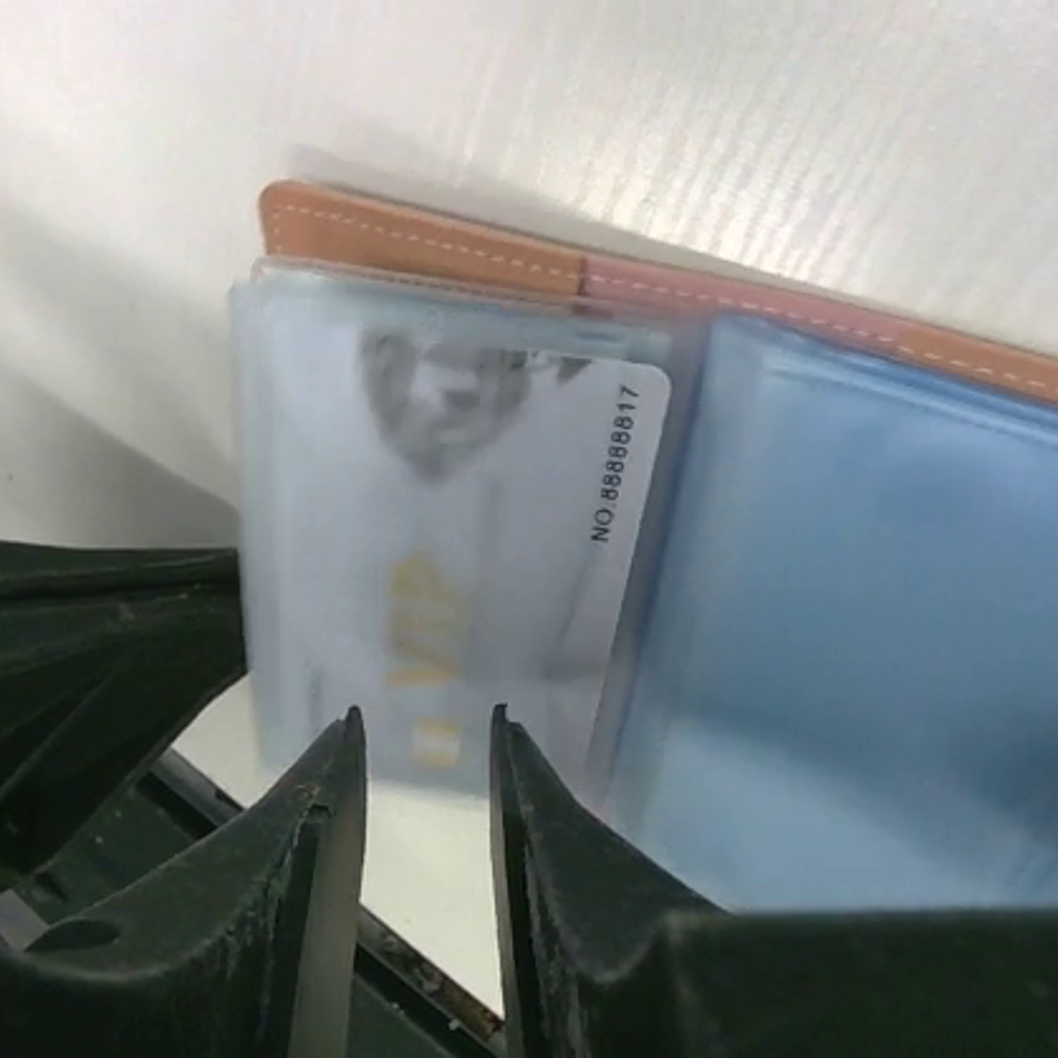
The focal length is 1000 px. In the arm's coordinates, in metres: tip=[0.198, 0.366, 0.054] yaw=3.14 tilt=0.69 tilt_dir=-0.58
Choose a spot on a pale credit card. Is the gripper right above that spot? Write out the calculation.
Pale credit card: pixel (463, 481)
Going straight down, the gripper lands at: (497, 682)
Offset right in the picture ≈ -0.004 m
Offset up in the picture ≈ 0.035 m
Picture right, in the arm's axes = (cos(yaw), sin(yaw)) = (cos(3.14), sin(3.14)) = (-1.000, 0.002)
Picture up, in the arm's axes = (-sin(yaw), cos(yaw)) = (-0.002, -1.000)
Move = offset right × picture right + offset up × picture up = -0.004 × (-1.000, 0.002) + 0.035 × (-0.002, -1.000) = (0.004, -0.035) m
Goal = tip + move = (0.198, 0.366) + (0.004, -0.035) = (0.202, 0.331) m
Distance to move = √(0.004² + (-0.035)²) = 0.035 m
Lined up (within 0.02 m)? 0.035 ≥ 0.02, so no
